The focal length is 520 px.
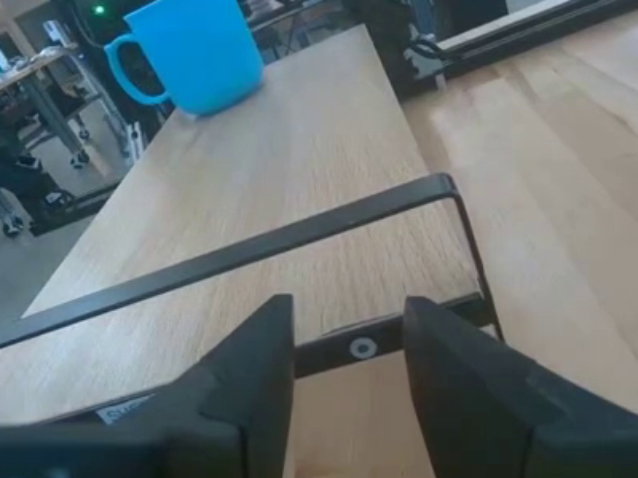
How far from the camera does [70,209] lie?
0.853 m

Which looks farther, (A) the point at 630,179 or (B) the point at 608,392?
(A) the point at 630,179

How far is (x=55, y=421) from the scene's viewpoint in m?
0.164

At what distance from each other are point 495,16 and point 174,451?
284.0cm

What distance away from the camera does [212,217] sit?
0.245 meters

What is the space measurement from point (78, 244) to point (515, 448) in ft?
0.888

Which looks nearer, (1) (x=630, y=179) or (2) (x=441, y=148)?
(1) (x=630, y=179)

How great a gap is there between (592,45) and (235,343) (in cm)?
66.5

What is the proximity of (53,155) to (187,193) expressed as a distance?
17.192ft

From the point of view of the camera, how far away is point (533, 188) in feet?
1.390

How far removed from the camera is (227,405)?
0.063 meters

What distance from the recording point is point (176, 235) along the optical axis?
245 mm

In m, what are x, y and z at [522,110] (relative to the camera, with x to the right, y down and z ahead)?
(0.210, -0.133, 0.541)

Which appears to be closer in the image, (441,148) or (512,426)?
(512,426)

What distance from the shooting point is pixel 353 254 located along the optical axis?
0.174 m

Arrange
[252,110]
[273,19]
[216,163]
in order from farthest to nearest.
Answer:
[273,19]
[252,110]
[216,163]

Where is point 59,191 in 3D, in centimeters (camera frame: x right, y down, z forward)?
(-43.5, -7.9, 86.2)

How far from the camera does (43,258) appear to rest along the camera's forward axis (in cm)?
320.3

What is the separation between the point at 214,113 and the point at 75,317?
297 millimetres

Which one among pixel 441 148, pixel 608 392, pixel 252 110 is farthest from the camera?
pixel 441 148

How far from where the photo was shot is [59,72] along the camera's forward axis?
4.897 meters

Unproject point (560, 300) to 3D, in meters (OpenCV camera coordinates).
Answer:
(0.147, 0.037, 0.319)

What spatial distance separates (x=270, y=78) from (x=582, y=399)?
1.355 ft
